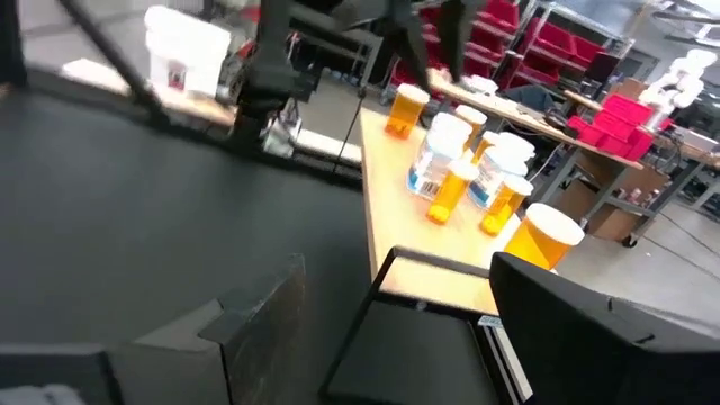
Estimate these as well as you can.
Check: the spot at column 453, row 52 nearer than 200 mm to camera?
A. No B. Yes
A
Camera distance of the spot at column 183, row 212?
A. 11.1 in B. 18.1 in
B
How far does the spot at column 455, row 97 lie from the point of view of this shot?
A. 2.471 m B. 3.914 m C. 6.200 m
A
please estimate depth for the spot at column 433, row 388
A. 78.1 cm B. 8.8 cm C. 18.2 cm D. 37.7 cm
D
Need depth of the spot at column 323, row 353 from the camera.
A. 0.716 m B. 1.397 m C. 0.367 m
C
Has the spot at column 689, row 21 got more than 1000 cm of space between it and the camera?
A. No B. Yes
A
